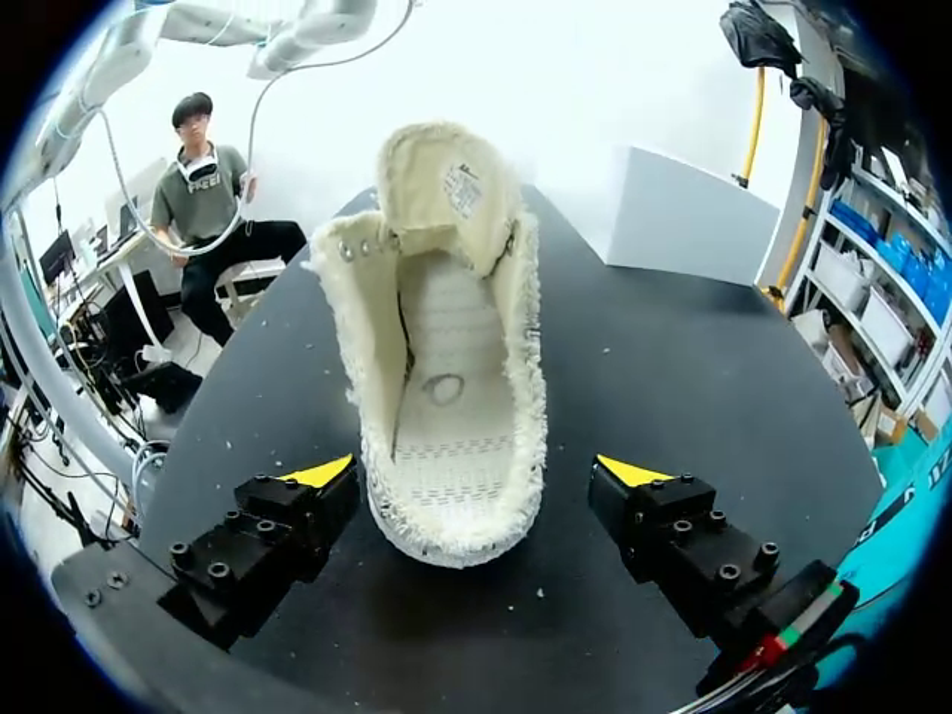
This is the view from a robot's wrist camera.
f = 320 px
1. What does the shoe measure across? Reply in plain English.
The shoe: about 3 inches.
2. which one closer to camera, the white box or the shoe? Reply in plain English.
Closer: the shoe
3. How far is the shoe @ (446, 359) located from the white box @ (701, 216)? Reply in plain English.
Best guess: 14 inches.
